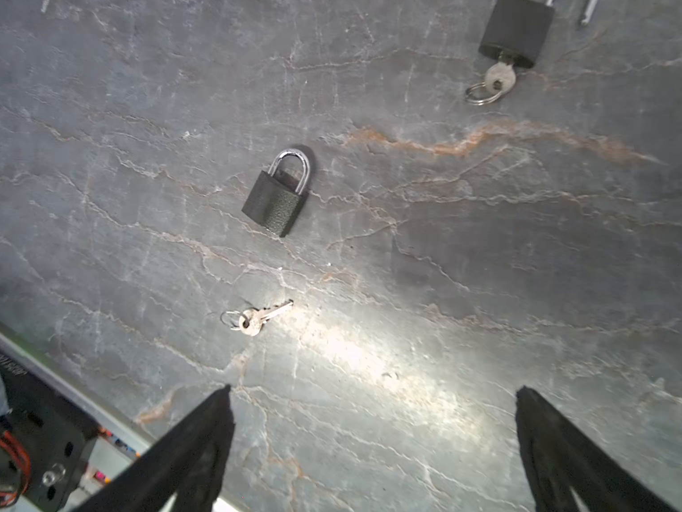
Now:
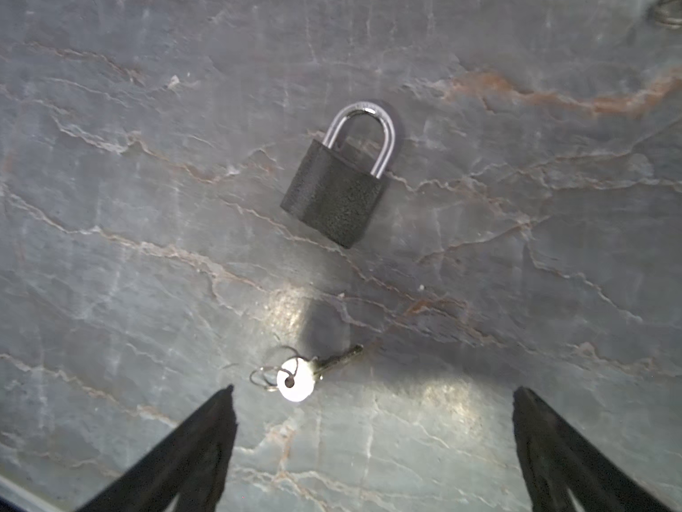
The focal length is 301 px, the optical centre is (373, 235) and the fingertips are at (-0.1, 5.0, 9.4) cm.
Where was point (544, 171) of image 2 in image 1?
[405, 190]
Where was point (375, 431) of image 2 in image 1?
[299, 360]
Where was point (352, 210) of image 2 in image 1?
[282, 213]
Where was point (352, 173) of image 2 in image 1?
[282, 191]
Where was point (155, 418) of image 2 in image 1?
[164, 346]
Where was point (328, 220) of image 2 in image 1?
[269, 221]
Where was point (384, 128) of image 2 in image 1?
[303, 163]
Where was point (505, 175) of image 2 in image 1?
[380, 193]
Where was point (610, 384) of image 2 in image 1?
[449, 332]
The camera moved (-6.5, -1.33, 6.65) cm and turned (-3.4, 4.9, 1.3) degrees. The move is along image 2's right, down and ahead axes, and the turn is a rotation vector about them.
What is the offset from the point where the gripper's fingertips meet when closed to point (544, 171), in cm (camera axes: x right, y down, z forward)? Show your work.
Match in image 1: (405, 190)
Lens distortion: small
Corrected for the turn = (405, 190) rotated by (3.4, -4.9, -1.3) degrees = (378, 171)
Parallax in x = 378 - 544 = -166 px
Pixels from centre = 378 - 373 = 5 px
Depth = (focal length * move right - pixels from centre * move ahead) / parallax = (301 * (-6.5) - 5 * 6.65) / (-166) = (-1956.5 - 33.25) / (-166) = -1989.75 / (-166) = 12.0 cm
Right of the camera: about 6.8 cm
Down from the camera: about -2.4 cm
Offset = (right, down, depth) - fingertips = (6.8, -2.4, 12.0) - (-0.1, 5.0, 9.4) = (6.9, -7.4, 2.6) cm
Between the fingers? no
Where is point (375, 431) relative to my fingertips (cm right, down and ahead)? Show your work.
Match in image 1: (299, 360)
Lens distortion: small
Corrected for the turn = (299, 360) rotated by (3.4, -4.9, -1.3) degrees = (276, 344)
Parallax in x = 276 - 375 = -99 px
Pixels from centre = 276 - 373 = -97 px
Depth = (focal length * move right - pixels from centre * move ahead) / parallax = (301 * (-6.5) - (-97) * 6.65) / (-99) = (-1956.5 - (-645.05)) / (-99) = -1311.45 / (-99) = 13.2 cm
Right of the camera: about 0.1 cm
Down from the camera: about 8.0 cm
Offset = (right, down, depth) - fingertips = (0.1, 8.0, 13.2) - (-0.1, 5.0, 9.4) = (0.2, 3.0, 3.8) cm
Between the fingers? no
